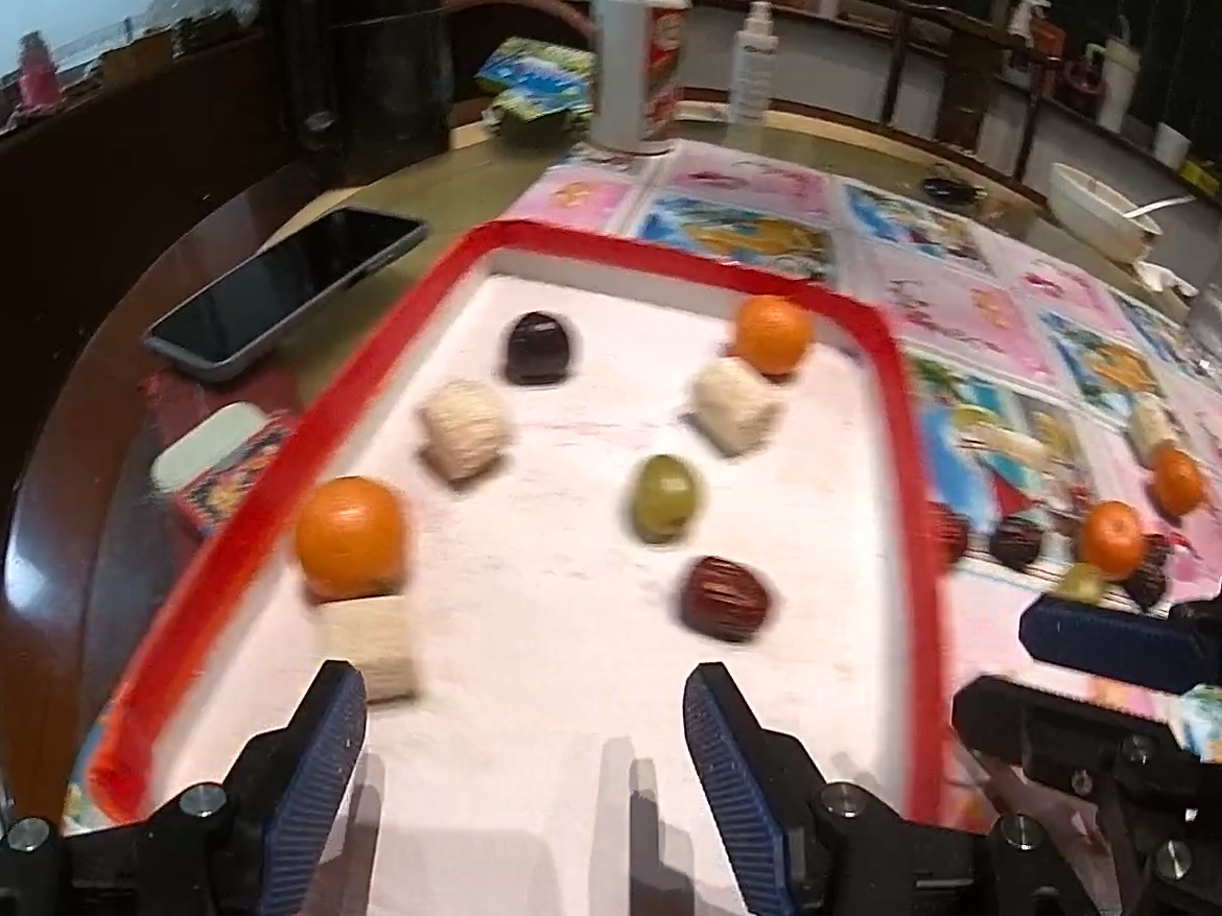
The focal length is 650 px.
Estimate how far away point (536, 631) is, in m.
0.184
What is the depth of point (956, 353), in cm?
29.6
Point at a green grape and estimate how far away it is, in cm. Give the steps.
Pixel: (667, 489)
Edges: (666, 454), (666, 541)
Apparent size = 541 − 454 = 87 px
Real size ≈ 2.7 cm
Distance = focal length × real size / apparent size = 650 × 2.7 / 87 = 20.2 cm
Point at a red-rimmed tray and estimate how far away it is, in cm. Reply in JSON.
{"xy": [529, 870], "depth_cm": 14.0}
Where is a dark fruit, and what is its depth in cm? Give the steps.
Pixel: (540, 343)
Edges: (537, 312), (537, 383)
Apparent size = 383 − 312 = 71 px
Real size ≈ 2.8 cm
Distance = focal length × real size / apparent size = 650 × 2.8 / 71 = 25.6 cm
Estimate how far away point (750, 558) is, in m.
0.201
